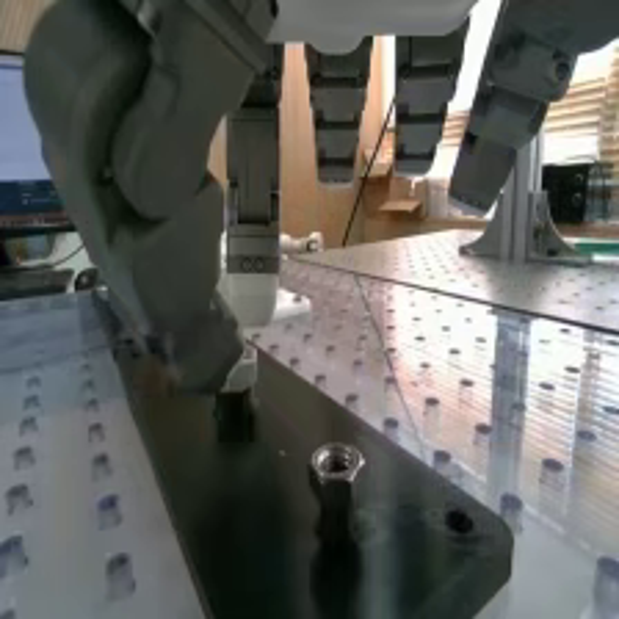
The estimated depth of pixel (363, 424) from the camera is 0.14 metres.
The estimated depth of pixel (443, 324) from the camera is 0.25 metres.
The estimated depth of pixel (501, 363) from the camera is 0.19 metres.
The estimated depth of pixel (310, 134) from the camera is 3.10 metres.
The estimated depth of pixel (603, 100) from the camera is 2.11 metres.
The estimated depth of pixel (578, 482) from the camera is 0.12 metres.
